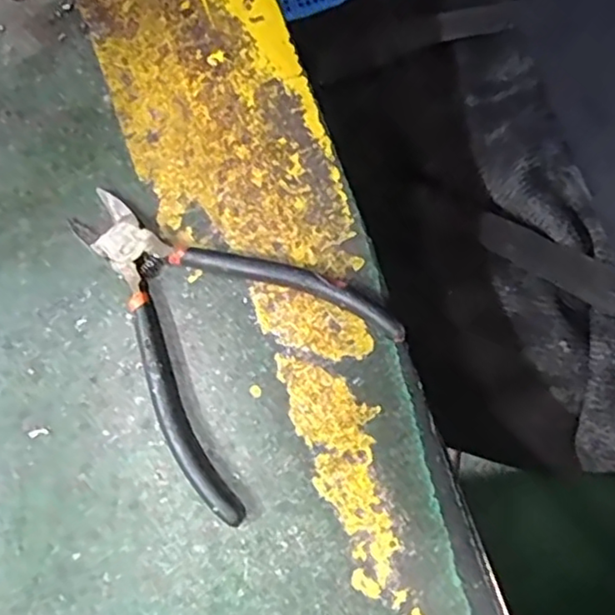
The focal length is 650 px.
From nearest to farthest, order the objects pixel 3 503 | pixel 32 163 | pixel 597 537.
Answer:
pixel 3 503, pixel 32 163, pixel 597 537

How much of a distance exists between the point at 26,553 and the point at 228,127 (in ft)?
0.666

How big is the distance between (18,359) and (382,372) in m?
0.157

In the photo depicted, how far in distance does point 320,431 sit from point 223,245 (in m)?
0.093

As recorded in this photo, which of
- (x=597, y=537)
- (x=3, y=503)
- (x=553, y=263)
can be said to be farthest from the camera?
(x=597, y=537)

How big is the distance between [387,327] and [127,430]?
0.390 ft

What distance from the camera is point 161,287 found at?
0.290 metres

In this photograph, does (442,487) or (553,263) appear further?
(553,263)

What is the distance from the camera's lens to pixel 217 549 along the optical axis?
269mm

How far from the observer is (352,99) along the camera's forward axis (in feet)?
1.518

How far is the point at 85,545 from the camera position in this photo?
0.266 metres

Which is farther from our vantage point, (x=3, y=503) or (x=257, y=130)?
(x=257, y=130)

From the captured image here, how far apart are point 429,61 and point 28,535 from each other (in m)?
0.374

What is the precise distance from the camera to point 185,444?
0.267m

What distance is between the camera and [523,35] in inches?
15.98

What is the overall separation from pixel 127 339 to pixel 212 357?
0.038 meters

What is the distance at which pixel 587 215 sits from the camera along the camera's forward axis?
1.216 ft

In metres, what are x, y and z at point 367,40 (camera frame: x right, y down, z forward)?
(0.044, -0.194, 0.474)

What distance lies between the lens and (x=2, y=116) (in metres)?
0.301

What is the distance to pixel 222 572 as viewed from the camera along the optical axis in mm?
267

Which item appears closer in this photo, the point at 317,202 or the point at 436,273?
the point at 317,202

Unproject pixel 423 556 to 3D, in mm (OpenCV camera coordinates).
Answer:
(48, 103, 271)

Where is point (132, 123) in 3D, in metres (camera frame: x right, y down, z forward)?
(-0.082, -0.086, 0.305)
